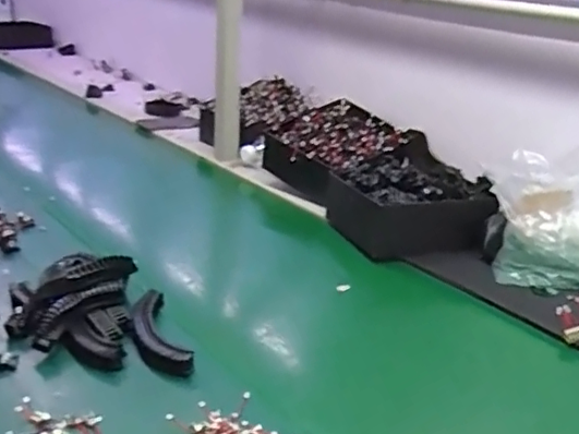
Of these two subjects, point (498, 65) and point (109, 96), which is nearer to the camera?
point (498, 65)

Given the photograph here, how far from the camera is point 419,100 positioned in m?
1.651

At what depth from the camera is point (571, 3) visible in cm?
108.3

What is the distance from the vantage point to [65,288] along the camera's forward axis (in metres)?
0.758

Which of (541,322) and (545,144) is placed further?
(545,144)

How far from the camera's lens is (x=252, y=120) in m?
1.472

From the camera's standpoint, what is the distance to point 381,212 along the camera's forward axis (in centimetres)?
98.3

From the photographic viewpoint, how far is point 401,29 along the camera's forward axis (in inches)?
56.55

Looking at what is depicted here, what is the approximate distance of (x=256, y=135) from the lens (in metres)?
1.381

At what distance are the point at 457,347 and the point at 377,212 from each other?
0.233 m

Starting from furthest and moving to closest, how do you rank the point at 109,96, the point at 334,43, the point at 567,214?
1. the point at 109,96
2. the point at 334,43
3. the point at 567,214

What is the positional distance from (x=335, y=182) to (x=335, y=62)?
0.625m

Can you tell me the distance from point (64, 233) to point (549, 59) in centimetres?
96.5

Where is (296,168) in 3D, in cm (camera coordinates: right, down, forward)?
(1.2, -8.8, 116.4)

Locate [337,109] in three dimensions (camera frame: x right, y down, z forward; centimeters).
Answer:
(9.8, -21.9, 130.7)

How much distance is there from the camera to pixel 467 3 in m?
1.231

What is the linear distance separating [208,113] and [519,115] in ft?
2.433

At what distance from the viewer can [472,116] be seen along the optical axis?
159.6cm

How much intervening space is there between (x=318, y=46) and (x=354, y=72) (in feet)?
0.385

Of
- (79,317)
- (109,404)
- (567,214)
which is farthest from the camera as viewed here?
(567,214)

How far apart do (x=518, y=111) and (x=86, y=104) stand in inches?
46.22

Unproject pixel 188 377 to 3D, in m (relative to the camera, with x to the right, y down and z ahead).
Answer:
(-0.110, 0.174, 0.699)
